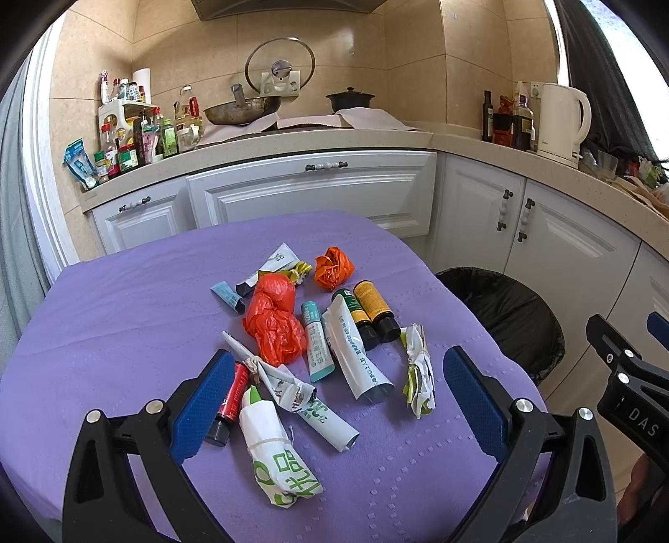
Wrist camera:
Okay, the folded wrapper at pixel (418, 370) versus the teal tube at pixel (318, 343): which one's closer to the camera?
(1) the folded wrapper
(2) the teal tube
(1) the folded wrapper
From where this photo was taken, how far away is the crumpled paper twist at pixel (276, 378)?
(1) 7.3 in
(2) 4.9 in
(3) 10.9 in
(1) 7.3 in
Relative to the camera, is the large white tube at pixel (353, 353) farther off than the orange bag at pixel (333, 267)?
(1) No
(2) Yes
(1) No
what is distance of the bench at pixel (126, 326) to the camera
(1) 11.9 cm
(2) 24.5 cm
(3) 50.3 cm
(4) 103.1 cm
(2) 24.5 cm
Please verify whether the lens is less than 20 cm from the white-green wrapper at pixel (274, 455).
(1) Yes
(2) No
(1) Yes
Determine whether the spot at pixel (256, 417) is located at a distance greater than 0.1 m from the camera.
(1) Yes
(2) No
(1) Yes
